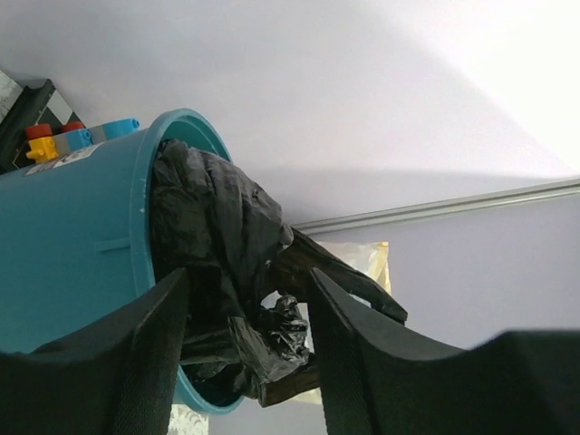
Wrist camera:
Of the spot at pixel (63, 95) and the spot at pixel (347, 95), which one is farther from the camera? spot at pixel (347, 95)
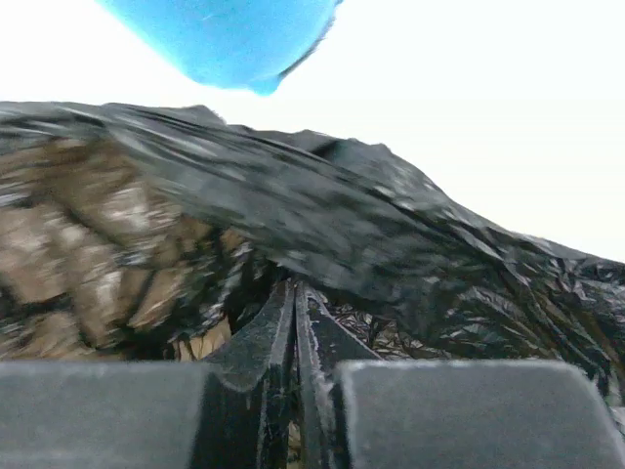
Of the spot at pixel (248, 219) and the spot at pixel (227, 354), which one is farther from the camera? spot at pixel (248, 219)
